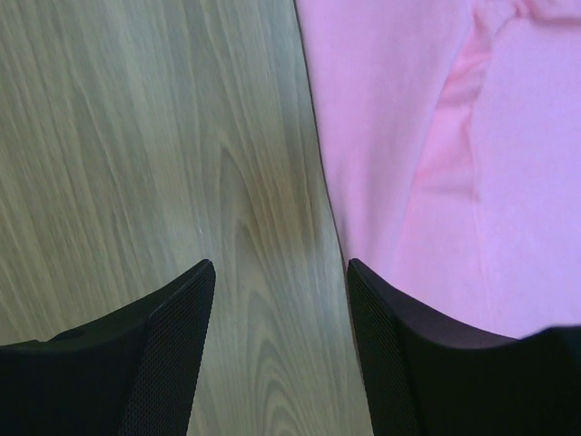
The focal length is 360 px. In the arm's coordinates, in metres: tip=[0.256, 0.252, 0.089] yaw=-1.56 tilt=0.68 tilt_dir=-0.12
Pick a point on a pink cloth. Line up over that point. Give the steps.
Pink cloth: pixel (447, 99)
Where the gripper would land: (272, 229)
Error right in the image ~ 0.102 m
Error up in the image ~ 0.075 m
Image right, in the arm's axes = (cos(yaw), sin(yaw)) = (cos(-1.56), sin(-1.56)) = (0.011, -1.000)
Image up, in the arm's axes = (-sin(yaw), cos(yaw)) = (1.000, 0.011)
Move = error right * image right + error up * image up = 0.102 * (0.011, -1.000) + 0.075 * (1.000, 0.011) = (0.076, -0.101) m
Goal = tip + move = (0.256, 0.252) + (0.076, -0.101) = (0.332, 0.151) m
Length of the move = sqrt(0.076**2 + (-0.101)**2) = 0.126 m
Lined up already (within 0.02 m)? 0.126 >= 0.02, so no
